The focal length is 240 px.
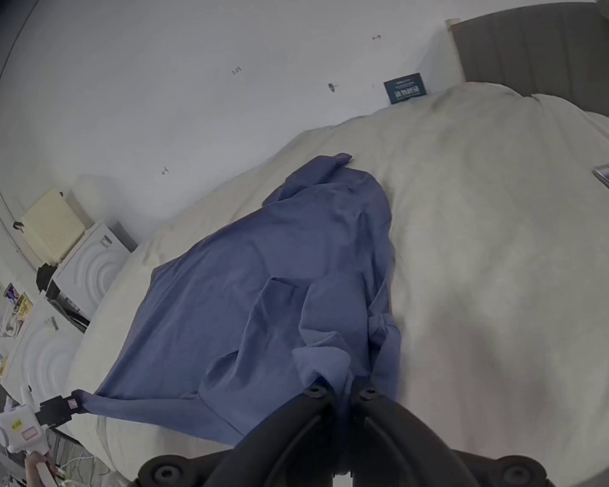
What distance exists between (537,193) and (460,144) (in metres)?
0.189

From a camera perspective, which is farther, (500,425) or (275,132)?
(275,132)

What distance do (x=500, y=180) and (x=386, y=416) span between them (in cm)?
33.0

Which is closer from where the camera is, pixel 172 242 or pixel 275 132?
pixel 172 242

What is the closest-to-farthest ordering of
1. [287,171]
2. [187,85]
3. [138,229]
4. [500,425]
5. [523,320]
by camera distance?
[500,425]
[523,320]
[287,171]
[187,85]
[138,229]

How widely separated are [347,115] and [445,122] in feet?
2.134

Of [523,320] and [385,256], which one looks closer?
[523,320]

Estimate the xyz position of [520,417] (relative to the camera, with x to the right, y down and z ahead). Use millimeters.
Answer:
(139, 112, 84)

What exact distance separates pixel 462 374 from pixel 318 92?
3.723ft

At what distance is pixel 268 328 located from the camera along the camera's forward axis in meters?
0.224

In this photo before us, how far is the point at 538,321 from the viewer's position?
0.119 m

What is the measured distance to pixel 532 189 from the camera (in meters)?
0.205

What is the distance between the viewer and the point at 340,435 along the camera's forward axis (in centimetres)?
7.4

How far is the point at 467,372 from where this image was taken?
129 millimetres

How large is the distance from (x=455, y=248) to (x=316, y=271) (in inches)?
5.87

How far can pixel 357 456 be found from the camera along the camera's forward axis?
0.065m

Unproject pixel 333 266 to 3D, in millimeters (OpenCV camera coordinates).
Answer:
(30, 24, 251)

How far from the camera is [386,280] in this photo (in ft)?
0.736

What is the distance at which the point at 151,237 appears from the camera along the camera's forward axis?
1223mm

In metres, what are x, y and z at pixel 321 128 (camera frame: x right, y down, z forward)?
(0.062, -0.525, 1.034)

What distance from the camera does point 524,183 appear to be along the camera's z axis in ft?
0.718

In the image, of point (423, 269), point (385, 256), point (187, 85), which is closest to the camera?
point (423, 269)

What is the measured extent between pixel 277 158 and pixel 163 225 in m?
0.799
